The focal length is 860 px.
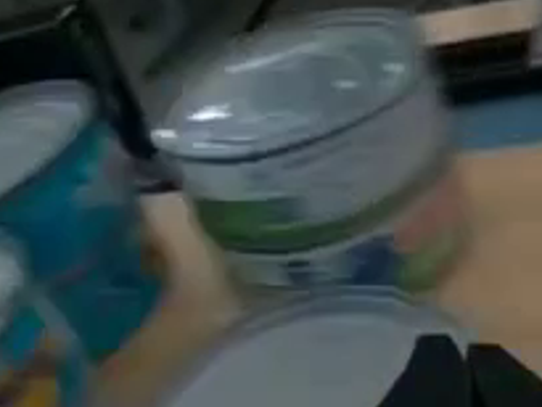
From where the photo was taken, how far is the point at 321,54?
25.9 cm

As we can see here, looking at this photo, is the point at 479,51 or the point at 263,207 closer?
the point at 263,207

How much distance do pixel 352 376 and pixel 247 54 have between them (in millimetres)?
123

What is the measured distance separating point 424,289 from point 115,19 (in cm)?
384.2

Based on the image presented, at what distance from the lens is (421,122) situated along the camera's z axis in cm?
23.1

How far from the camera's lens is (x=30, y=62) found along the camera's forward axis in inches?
98.55

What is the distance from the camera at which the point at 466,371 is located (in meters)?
0.093

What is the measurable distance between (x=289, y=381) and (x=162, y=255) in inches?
4.42

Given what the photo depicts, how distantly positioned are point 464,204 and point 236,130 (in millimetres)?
74

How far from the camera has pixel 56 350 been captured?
0.213 metres

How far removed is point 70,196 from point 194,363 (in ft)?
0.248

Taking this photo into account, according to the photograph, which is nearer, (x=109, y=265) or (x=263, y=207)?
(x=263, y=207)

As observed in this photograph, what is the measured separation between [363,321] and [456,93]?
1.553 ft

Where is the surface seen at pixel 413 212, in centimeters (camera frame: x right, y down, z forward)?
(4.0, 0.3, 23.6)

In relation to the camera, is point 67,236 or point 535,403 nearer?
point 535,403

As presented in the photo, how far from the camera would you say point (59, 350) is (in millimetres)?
214

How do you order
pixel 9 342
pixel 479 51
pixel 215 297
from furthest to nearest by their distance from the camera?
pixel 479 51 → pixel 215 297 → pixel 9 342

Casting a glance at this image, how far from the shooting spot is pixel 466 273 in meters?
0.255

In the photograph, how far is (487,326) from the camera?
233mm

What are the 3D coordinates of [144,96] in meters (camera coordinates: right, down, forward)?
(-0.439, -0.380, 3.185)

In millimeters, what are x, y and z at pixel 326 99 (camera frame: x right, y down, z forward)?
(16, -28, 233)

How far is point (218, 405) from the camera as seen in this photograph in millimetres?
199

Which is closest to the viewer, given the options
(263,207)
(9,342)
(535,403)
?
(535,403)
